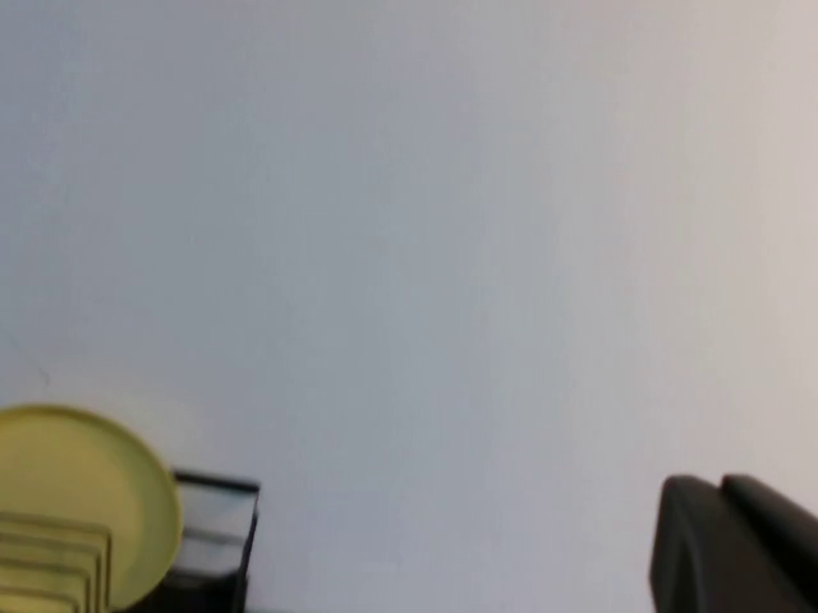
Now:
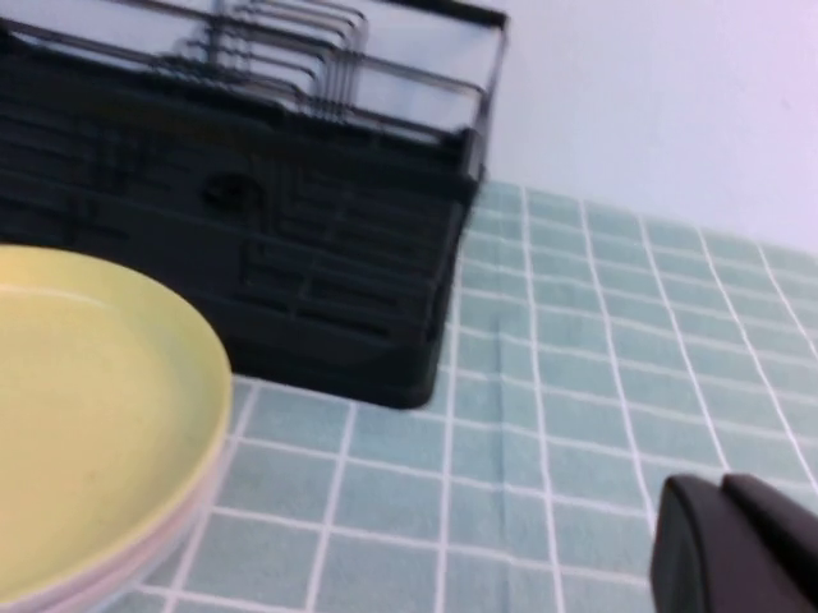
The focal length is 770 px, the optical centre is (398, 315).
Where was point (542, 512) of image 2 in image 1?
out of view
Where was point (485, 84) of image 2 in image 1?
[246, 535]
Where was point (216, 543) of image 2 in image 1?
out of view
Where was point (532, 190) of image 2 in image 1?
out of view
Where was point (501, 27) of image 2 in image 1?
[261, 493]
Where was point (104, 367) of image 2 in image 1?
out of view
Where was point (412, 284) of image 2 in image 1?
out of view
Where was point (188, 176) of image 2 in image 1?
out of view
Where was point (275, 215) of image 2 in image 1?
out of view
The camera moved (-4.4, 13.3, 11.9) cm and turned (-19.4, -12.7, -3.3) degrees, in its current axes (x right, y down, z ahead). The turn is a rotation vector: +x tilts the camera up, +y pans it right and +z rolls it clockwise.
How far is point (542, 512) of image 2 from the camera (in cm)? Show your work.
In image 1: out of view, so can't triangulate
Depth by eye ≈ 36.7 cm
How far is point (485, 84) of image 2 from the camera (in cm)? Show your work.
In image 1: (246, 535)
Lens distortion: small
With the camera's turn undone = (246, 535) rotated by (19.4, 12.7, 3.3) degrees = (418, 262)
Shift in y = 262 - 84 = 178 px
Pixels from centre = 262 - 315 = -53 px
Depth = (focal length × move down - pixels from centre × move ahead) / shift = (770 × 13.3 - (-53) × 11.9) / 178 = (10241 - (-630.7)) / 178 = 10871.7 / 178 = 61.1 cm
